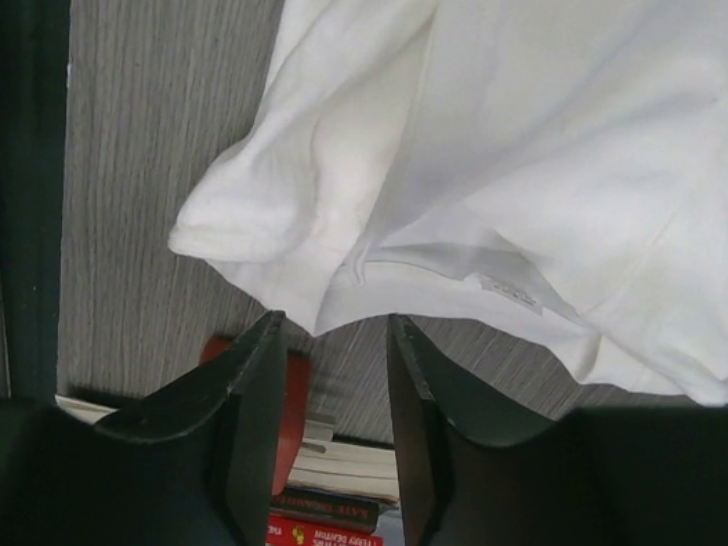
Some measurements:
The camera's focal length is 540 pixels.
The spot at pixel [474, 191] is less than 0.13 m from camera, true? No
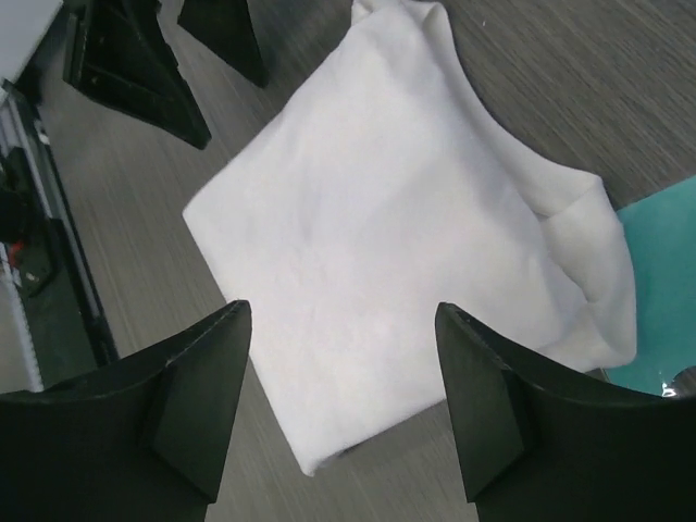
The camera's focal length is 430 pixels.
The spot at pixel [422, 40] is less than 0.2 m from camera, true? No
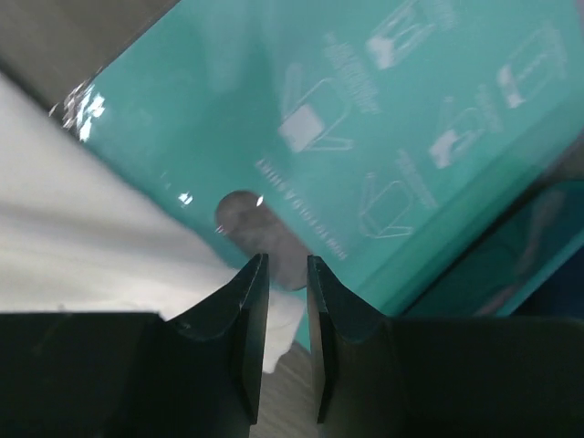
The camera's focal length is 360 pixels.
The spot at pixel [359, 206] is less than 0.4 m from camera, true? Yes
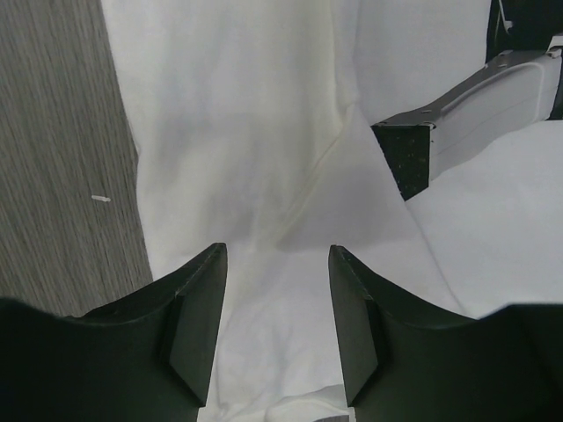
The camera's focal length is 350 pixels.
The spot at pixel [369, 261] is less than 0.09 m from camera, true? No
